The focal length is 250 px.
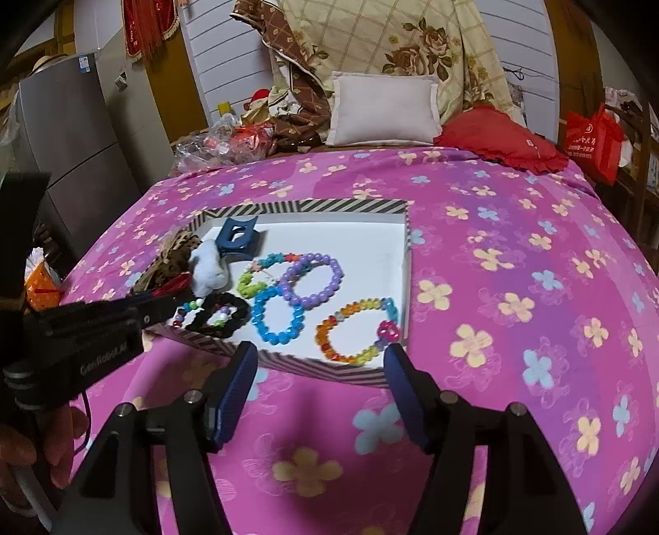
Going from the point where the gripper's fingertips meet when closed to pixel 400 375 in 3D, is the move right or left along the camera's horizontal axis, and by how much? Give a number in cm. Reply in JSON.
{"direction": "right", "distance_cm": 3.3}

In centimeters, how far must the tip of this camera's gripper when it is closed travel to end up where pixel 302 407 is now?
7.4

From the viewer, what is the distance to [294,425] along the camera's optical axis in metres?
0.163

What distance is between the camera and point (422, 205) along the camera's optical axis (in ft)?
1.135

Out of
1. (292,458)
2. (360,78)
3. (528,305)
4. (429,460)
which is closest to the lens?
(429,460)

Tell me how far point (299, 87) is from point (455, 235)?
848 millimetres

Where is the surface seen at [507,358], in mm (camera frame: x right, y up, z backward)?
(158, -64, -159)

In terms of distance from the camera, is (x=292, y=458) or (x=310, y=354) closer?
(x=292, y=458)

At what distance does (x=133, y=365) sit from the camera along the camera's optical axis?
0.224 m

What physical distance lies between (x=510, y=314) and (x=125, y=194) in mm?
1671

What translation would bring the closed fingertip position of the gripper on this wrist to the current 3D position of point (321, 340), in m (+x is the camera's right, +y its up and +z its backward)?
(0.002, -0.013, -0.081)

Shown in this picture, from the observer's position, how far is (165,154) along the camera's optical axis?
1.259 m

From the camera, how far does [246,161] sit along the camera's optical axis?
30.88 inches

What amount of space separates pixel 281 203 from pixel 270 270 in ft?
0.368

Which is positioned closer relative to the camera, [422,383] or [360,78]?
[422,383]

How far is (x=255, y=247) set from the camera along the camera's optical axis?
331mm

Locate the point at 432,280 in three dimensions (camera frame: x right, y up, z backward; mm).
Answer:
(116, 2, -239)

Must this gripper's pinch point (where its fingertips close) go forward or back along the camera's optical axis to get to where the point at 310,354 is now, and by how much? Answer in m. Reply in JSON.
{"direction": "forward", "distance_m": 0.075}

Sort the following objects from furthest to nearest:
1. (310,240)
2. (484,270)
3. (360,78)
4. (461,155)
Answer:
1. (360,78)
2. (461,155)
3. (310,240)
4. (484,270)

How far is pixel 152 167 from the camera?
133.5 cm

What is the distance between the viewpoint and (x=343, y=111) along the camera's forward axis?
76.2 cm

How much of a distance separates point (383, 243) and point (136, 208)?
77.9 centimetres

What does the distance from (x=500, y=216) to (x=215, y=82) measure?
4.400ft

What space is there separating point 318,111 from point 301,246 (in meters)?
0.742

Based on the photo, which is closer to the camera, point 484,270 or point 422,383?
point 422,383

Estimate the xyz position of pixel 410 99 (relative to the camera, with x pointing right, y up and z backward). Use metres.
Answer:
(0.329, 0.646, -0.676)

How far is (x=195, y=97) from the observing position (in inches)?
37.18
